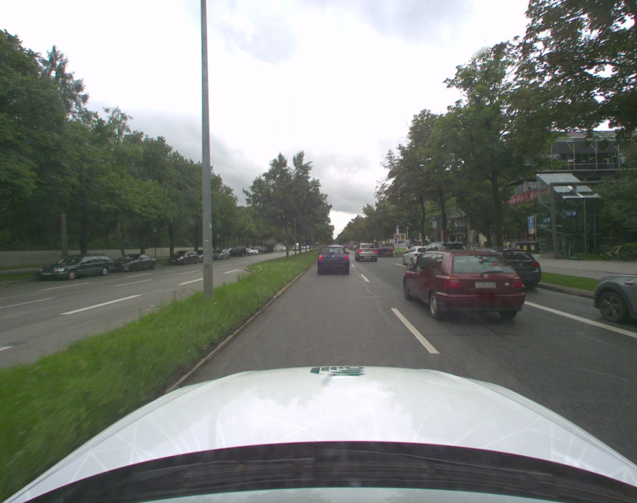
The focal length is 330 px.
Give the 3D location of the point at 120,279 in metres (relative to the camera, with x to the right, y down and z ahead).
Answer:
(-11.10, 1.53, 19.11)

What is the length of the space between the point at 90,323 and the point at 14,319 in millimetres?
2599

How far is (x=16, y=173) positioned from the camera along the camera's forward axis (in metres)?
16.4

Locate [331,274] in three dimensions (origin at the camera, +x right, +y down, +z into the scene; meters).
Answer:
(0.71, 1.14, 16.57)

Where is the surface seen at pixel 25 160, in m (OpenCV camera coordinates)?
(-15.18, -4.69, 17.69)

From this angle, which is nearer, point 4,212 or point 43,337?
point 43,337

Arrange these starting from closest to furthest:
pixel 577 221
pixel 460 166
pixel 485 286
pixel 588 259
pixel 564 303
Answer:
pixel 485 286 → pixel 564 303 → pixel 460 166 → pixel 588 259 → pixel 577 221

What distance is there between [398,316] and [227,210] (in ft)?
145

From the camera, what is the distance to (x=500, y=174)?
56.4 ft

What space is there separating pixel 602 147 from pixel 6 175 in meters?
24.9

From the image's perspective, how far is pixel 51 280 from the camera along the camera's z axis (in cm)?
2044

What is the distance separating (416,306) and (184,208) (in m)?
32.9

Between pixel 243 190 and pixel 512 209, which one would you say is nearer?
pixel 243 190

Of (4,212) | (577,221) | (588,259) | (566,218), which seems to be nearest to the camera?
(588,259)

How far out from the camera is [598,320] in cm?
623

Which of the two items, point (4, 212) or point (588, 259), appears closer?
point (588, 259)

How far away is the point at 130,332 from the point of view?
4.79m

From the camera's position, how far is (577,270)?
15045 mm

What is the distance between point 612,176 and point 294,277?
22894mm

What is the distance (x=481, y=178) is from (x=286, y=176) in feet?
54.0

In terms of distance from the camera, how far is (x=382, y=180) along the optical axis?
31813 mm

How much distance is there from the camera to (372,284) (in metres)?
12.3

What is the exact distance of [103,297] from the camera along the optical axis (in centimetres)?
1116
